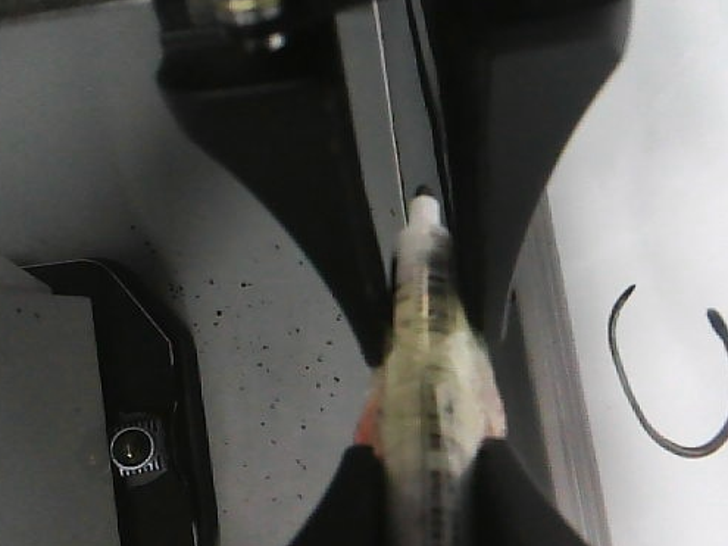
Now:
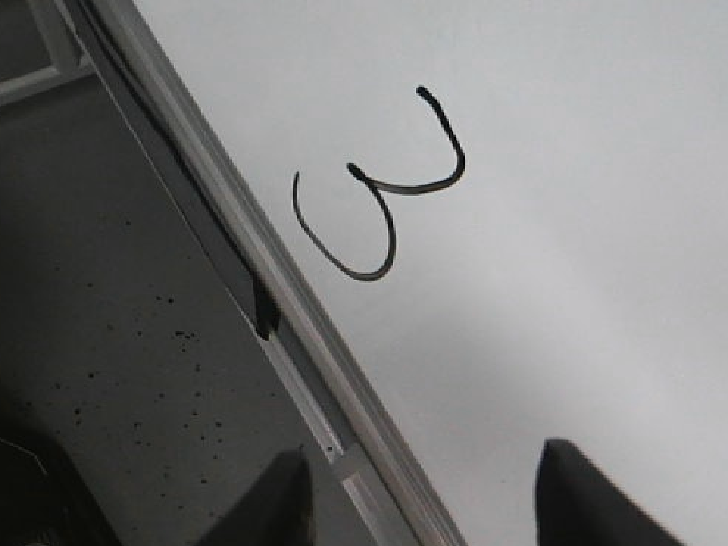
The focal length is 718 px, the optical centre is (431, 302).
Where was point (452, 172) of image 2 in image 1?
out of view
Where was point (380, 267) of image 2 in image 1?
[696, 445]
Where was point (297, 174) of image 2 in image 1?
[632, 288]
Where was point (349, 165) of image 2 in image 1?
[711, 311]
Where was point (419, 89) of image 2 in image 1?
out of view
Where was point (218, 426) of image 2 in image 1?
[335, 380]
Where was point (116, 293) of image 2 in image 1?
hidden
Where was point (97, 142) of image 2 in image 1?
hidden
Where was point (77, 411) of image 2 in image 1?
[219, 312]
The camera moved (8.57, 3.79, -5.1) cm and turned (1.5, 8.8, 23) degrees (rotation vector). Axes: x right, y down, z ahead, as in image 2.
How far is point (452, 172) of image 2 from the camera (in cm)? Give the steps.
Match in image 1: out of view, so can't triangulate
Estimated depth ≈ 27.6 cm
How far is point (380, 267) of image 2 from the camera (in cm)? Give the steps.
Match in image 1: (696, 445)
Lens distortion: small
Without the rotation = (696, 445) rotated by (-1.5, -8.8, -23) degrees = (616, 368)
Shift in x = 616 − 380 = 236 px
Pixels from centre = 616 − 431 = 185 px
Depth = (focal length × move right − pixels from centre × move ahead) / shift = (718 × 8.57 − 185 × (-5.1)) / 236 = (6153.26 − (-943.5)) / 236 = 7096.76 / 236 = 30.1 cm
